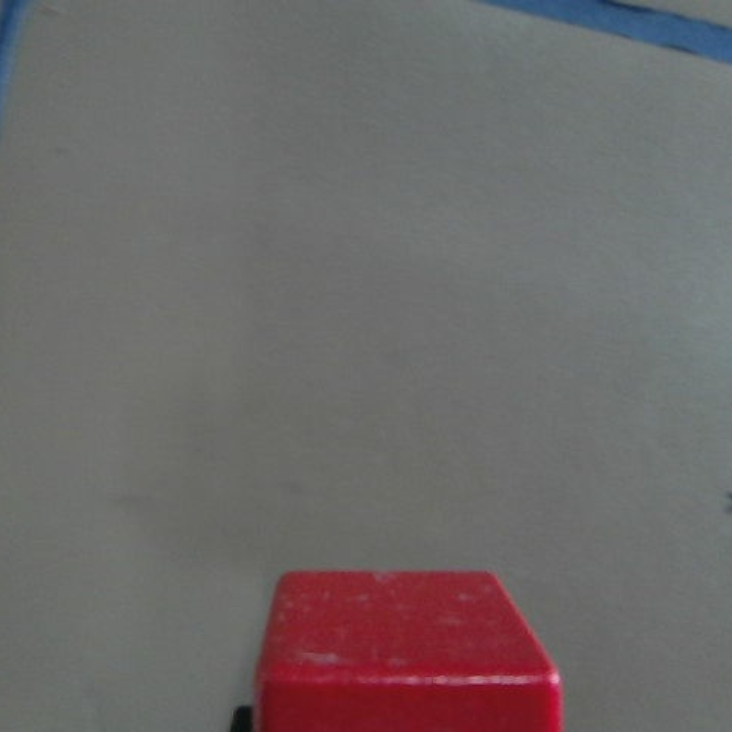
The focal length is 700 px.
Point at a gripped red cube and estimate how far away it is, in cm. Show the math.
Pixel: (368, 651)
Endpoints: (263, 651), (543, 651)
Span in pixels = 543 - 263 = 280 px
Actual span ≈ 4.3 cm
Distance from the camera = focal length × actual span / span in pixels = 700 × 4.3 / 280 = 10.8 cm
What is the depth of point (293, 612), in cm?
12.1
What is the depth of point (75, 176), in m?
0.208
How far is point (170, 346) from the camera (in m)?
0.206
